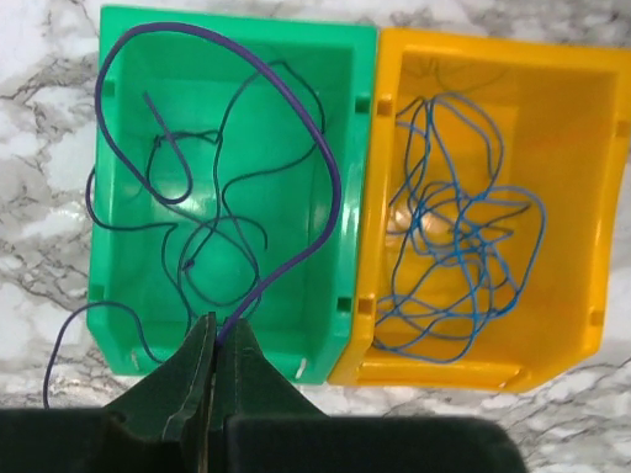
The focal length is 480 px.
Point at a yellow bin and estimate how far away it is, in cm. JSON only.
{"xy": [558, 102], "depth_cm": 24.5}
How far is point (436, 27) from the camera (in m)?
0.284
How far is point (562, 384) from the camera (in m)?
0.313
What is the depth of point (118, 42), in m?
0.201
